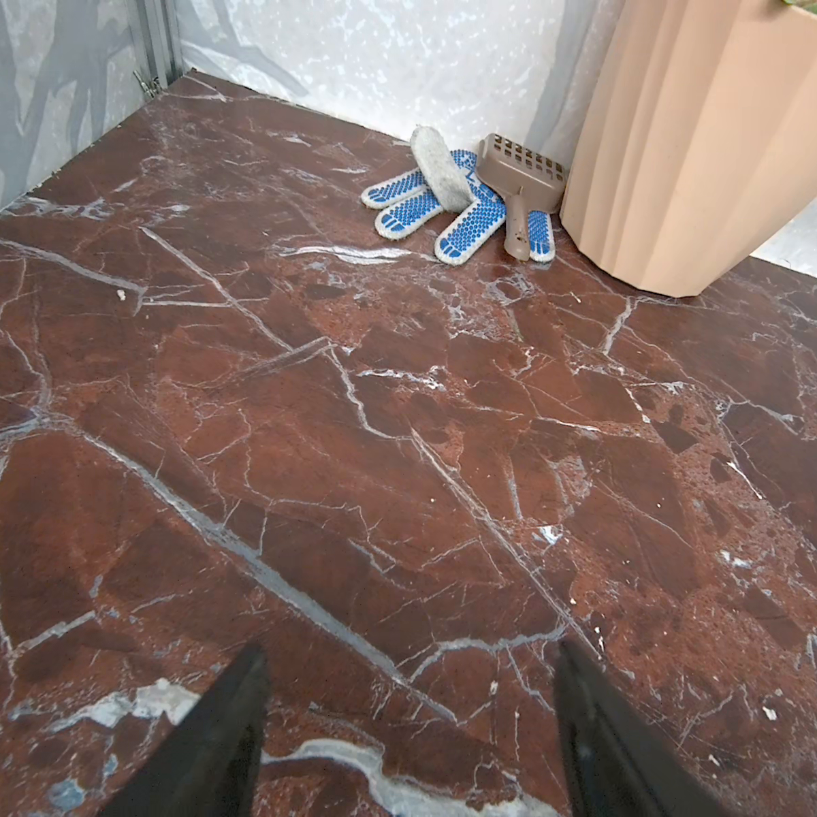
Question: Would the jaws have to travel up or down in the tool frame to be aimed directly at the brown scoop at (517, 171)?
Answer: up

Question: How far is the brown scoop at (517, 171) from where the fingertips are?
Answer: 416 mm

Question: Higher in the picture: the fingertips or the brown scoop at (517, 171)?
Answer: the brown scoop at (517, 171)

